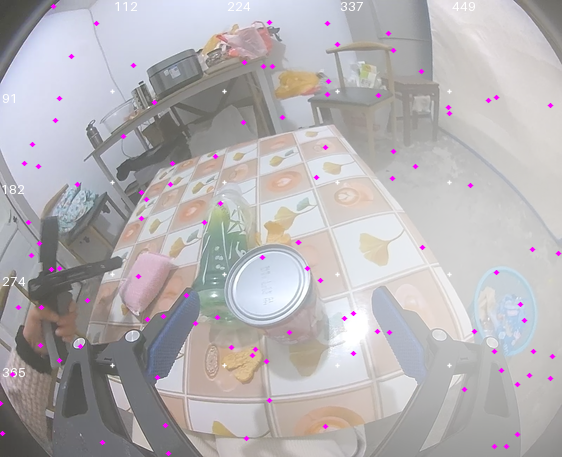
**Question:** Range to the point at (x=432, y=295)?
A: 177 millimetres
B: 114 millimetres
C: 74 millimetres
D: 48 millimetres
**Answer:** A

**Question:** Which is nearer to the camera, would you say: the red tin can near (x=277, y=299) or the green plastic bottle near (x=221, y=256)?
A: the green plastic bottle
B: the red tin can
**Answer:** B

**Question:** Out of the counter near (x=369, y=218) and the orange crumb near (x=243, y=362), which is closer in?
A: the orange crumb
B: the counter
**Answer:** A

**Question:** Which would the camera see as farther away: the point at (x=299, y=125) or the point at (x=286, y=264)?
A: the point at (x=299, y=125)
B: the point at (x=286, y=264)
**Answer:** A

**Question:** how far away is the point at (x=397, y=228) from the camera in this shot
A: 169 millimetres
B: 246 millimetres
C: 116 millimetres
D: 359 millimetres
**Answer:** B

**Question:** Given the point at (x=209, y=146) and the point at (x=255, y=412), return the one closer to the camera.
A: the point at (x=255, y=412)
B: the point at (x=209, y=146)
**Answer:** A

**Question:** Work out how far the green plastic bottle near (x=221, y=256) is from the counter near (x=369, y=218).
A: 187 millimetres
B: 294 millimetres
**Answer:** A

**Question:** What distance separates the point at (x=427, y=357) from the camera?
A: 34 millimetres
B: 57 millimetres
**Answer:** B

